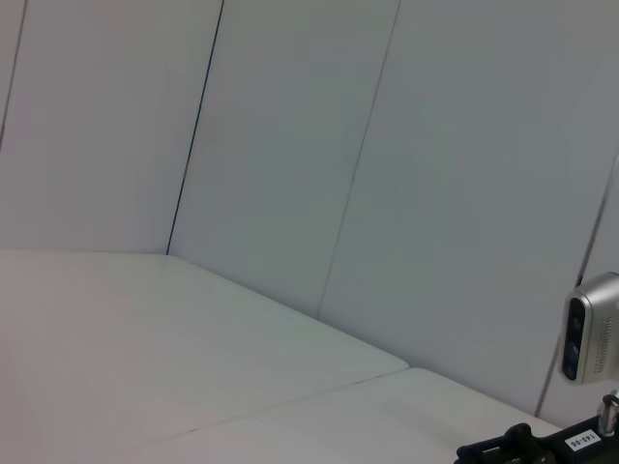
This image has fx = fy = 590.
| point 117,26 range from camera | 1001 mm. |
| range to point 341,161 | 1027 mm. |
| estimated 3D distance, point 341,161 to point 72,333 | 538 mm. |
